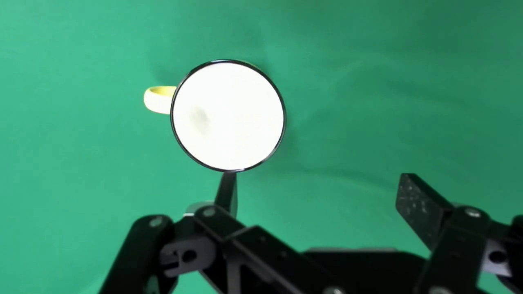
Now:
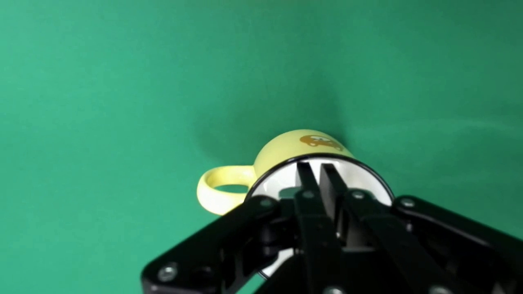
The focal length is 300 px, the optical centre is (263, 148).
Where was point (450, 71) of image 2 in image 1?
[347, 14]
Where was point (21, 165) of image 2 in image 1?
[4, 86]
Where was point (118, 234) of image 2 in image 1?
[87, 148]
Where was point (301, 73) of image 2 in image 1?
[230, 13]
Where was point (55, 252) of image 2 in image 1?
[35, 163]
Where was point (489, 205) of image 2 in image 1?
[383, 126]
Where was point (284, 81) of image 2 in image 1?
[218, 18]
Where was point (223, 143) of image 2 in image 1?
[170, 70]
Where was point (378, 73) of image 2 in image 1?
[291, 14]
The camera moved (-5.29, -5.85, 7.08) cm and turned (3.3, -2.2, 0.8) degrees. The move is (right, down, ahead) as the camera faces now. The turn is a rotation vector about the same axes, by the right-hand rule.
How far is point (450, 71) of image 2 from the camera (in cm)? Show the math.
Same point in image 1: (347, 14)
Lens distortion: small
Corrected for the turn = (347, 14) rotated by (-3.3, 2.2, -0.8) degrees = (356, 32)
Parallax in x = 356 - 450 = -94 px
Pixels from centre = 356 - 263 = 93 px
Depth = (focal length · move right - pixels from centre · move ahead) / parallax = (300 · (-5.29) - 93 · 7.08) / (-94) = (-1587 - 658.44) / (-94) = -2245.44 / (-94) = 23.9 cm
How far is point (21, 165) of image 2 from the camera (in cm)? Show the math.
Same point in image 1: (4, 86)
Lens distortion: small
Corrected for the turn = (4, 86) rotated by (-3.3, 2.2, -0.8) degrees = (25, 109)
Parallax in y = 109 - 165 = -56 px
Pixels from centre = 109 - 148 = -39 px
Depth = (focal length · move down - pixels from centre · move ahead) / parallax = (300 · (-5.85) - (-39) · 7.08) / (-56) = (-1755 - (-276.12)) / (-56) = -1478.88 / (-56) = 26.4 cm
